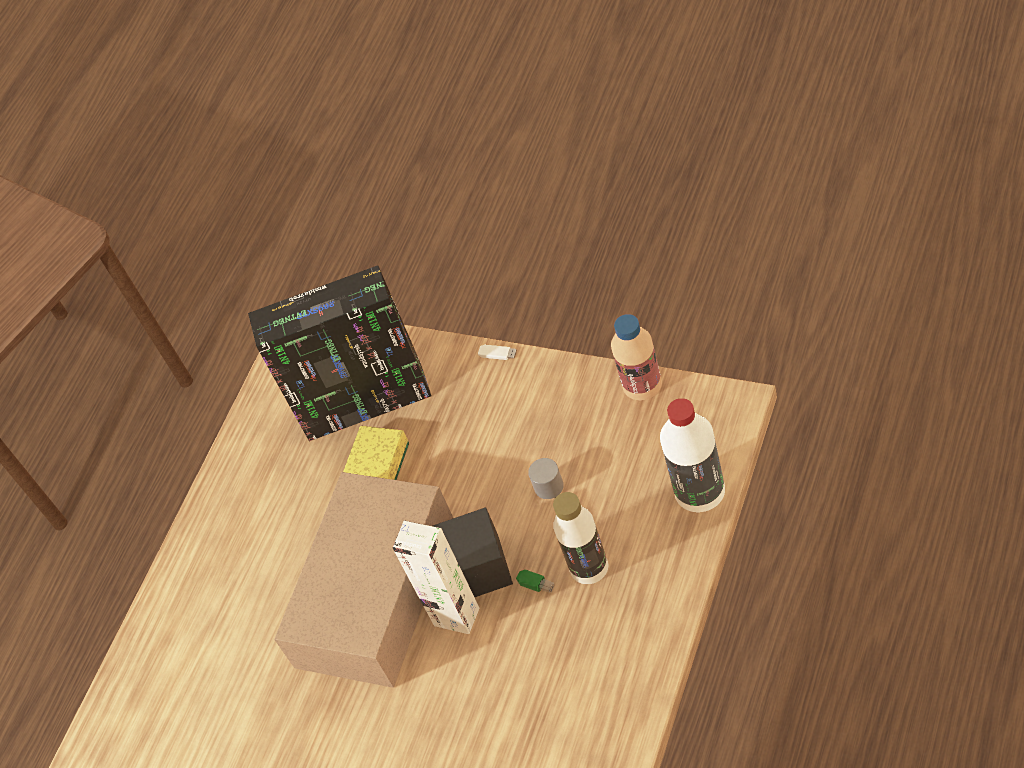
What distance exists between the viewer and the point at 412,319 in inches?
137.16

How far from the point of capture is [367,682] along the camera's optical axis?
2.032 metres

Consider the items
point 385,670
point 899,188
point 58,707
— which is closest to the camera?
point 385,670

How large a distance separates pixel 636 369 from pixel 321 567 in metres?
0.453

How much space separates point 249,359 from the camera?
138.37 inches

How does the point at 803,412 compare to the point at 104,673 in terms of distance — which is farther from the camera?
the point at 803,412

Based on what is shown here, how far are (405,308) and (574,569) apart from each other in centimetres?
155.2

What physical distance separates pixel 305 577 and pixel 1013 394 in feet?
5.109

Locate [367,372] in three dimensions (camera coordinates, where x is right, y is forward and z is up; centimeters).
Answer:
(-18.2, 218.4, 1.4)

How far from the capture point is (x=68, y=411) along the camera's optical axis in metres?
3.537

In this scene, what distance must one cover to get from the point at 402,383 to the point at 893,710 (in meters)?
1.086

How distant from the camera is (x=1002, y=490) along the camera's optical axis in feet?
9.782

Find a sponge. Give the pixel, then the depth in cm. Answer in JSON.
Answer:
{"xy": [377, 452], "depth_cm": 218.7}

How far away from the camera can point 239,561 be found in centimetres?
217.2

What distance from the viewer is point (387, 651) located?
1.990 m

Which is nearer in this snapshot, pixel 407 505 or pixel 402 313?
pixel 407 505

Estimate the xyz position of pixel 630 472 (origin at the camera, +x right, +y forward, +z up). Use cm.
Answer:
(14.5, 212.4, -10.9)

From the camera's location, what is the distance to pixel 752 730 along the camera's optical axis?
2.826 m
